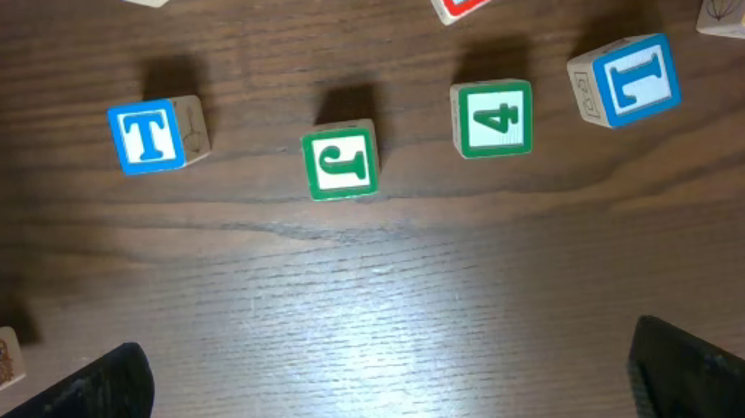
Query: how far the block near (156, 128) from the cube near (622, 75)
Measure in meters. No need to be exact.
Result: 0.20 m.
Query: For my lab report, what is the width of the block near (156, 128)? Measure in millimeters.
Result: 38 mm.
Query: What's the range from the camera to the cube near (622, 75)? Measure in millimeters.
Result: 189 mm.
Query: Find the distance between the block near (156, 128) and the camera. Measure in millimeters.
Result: 203 mm.
